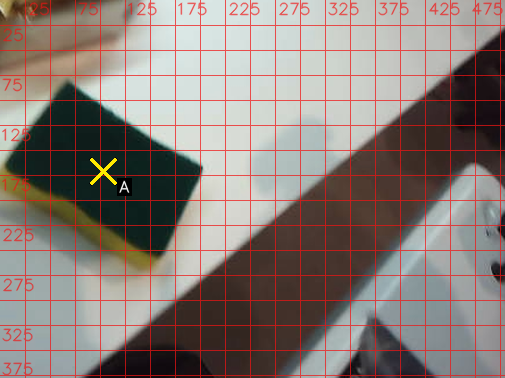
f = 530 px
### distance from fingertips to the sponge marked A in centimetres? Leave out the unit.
21.3

